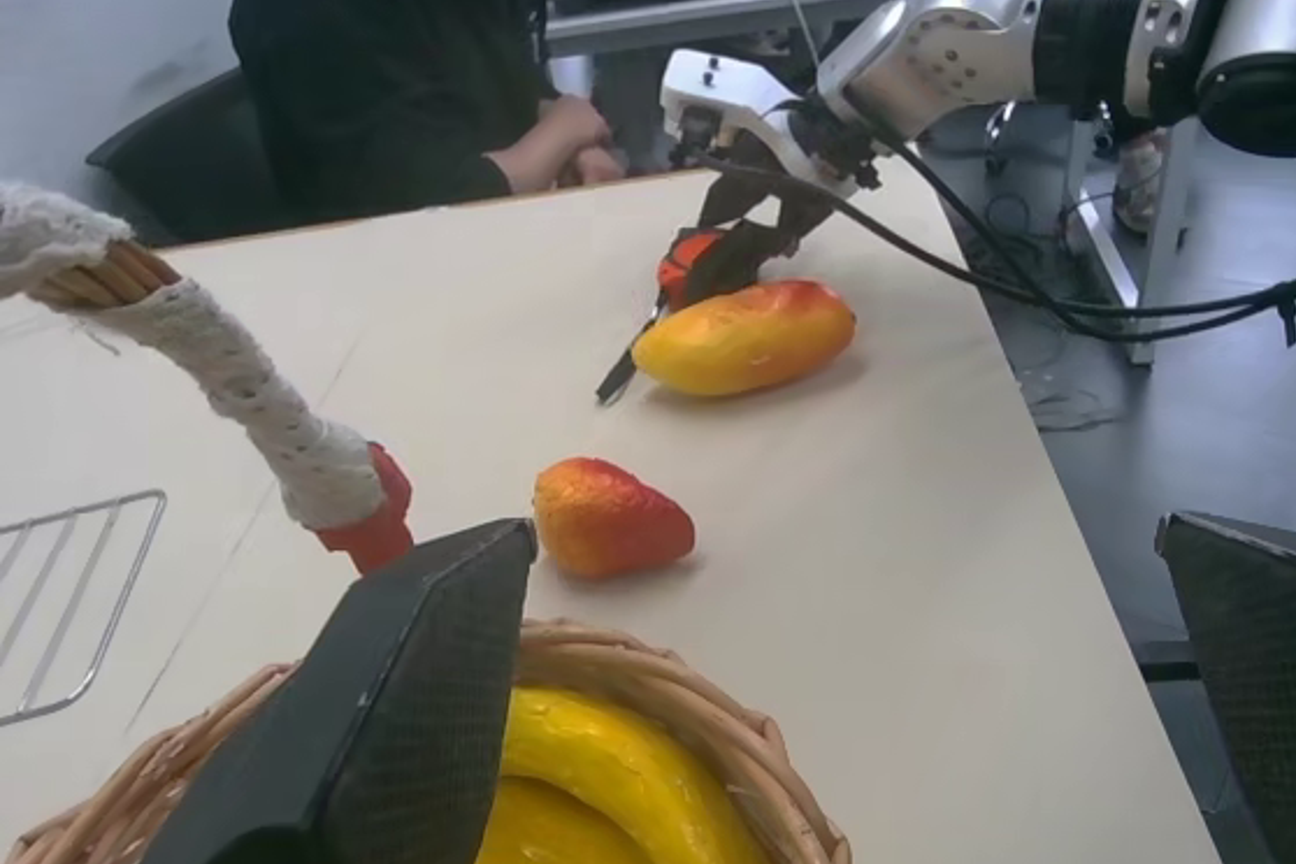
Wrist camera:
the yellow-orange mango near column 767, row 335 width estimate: 0.050m
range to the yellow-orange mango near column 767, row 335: 0.477m
